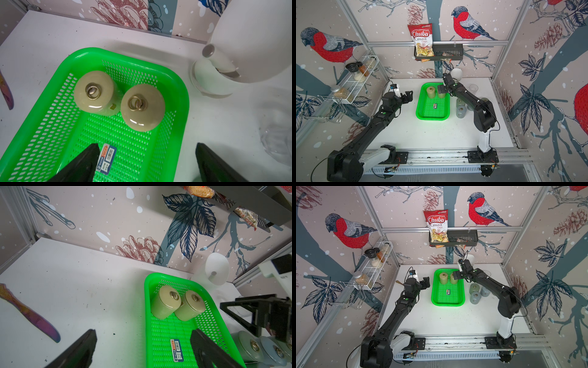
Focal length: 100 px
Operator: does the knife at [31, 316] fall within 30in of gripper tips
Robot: Yes
